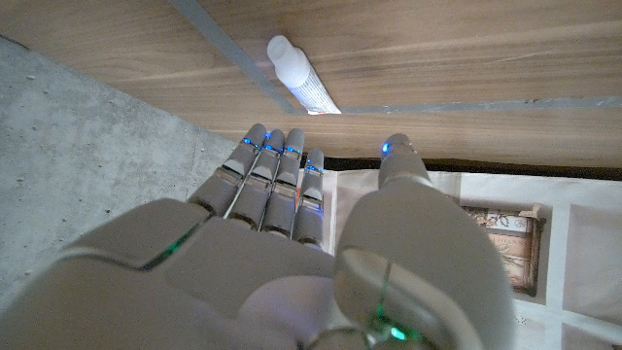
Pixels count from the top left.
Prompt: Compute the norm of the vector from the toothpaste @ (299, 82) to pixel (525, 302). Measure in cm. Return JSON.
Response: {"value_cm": 45.3}

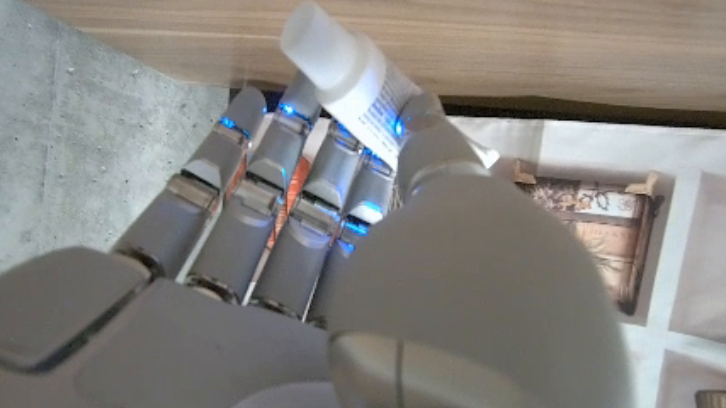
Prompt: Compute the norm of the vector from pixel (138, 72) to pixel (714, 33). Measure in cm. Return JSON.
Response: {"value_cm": 52.9}

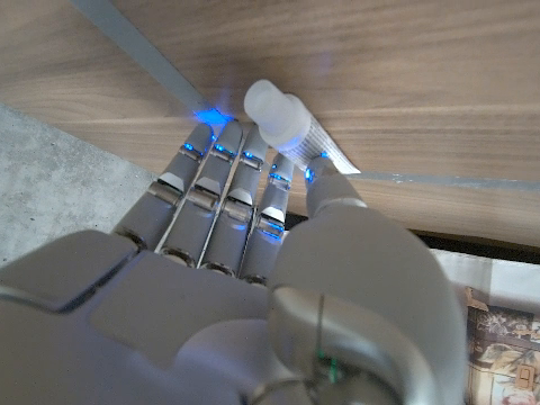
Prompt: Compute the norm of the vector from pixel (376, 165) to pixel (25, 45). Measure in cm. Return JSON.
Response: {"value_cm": 22.2}

